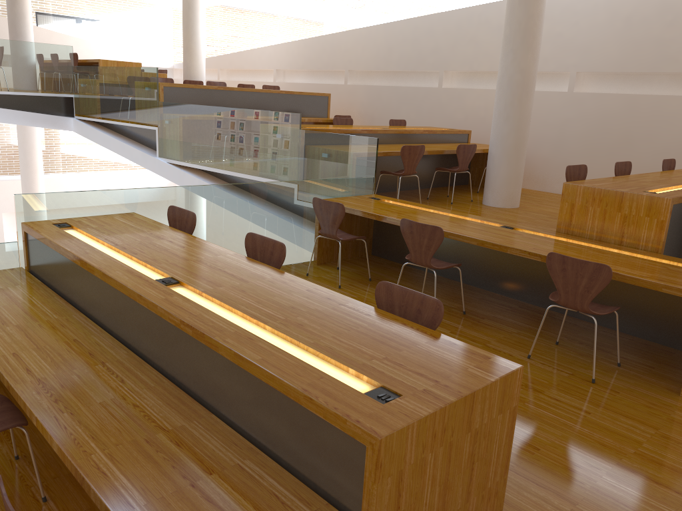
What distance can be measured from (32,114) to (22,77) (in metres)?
0.57

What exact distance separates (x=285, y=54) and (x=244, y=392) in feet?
36.4

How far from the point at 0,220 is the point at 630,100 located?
13.0 m

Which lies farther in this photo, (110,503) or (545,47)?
(545,47)

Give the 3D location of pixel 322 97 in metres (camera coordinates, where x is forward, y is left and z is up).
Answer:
(10.17, 0.33, 2.72)

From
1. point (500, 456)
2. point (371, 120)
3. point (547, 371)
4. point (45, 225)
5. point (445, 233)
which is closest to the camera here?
point (500, 456)

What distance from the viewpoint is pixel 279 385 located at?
1.93 m

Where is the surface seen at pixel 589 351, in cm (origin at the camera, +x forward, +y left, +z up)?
(383, -161, -62)

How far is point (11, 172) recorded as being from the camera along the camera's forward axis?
13681mm

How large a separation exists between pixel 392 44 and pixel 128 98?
4.44m

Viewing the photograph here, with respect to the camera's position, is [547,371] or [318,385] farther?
[547,371]

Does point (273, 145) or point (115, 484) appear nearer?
point (115, 484)

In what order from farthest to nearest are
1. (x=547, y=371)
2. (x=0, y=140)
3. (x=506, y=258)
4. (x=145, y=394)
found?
(x=0, y=140) → (x=506, y=258) → (x=547, y=371) → (x=145, y=394)

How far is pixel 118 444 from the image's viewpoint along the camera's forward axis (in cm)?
205

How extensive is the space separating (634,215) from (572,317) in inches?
34.4

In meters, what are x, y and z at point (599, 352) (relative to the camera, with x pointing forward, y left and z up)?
(3.83, -1.68, -0.63)

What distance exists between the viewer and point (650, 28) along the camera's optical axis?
715 cm

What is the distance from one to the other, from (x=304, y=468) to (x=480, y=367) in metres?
0.70

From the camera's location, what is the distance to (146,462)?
1.96 m

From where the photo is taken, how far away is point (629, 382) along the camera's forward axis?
11.2ft

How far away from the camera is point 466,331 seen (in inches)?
160

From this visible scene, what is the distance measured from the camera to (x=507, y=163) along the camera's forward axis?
6730mm

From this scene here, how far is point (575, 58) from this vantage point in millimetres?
7861
